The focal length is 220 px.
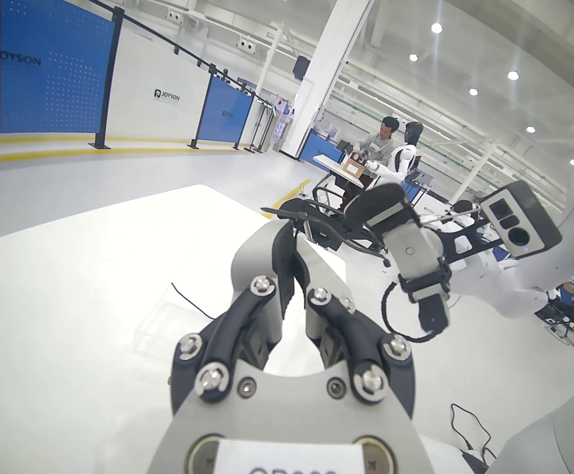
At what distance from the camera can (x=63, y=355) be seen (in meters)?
0.22

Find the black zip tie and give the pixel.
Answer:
[284,213]

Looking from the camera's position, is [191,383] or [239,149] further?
[239,149]

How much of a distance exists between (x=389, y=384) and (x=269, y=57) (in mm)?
6194

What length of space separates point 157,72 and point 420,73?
5237 millimetres

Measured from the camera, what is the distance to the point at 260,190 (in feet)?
10.37

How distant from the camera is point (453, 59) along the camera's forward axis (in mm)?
3959

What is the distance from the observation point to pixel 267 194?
316.9 cm

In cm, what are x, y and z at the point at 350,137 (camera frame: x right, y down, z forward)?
(157.5, -265.9, 567.5)

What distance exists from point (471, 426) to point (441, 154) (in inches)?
227.03

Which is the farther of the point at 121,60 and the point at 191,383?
the point at 121,60

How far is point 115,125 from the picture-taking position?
2004 mm

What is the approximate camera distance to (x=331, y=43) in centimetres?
376.9

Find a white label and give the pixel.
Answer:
(291, 458)

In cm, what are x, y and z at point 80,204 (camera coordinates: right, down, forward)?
(-137.8, -21.7, 132.5)

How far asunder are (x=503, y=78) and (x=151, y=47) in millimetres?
5807

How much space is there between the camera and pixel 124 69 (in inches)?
70.60

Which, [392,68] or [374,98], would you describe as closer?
[392,68]

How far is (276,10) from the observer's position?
4258 mm
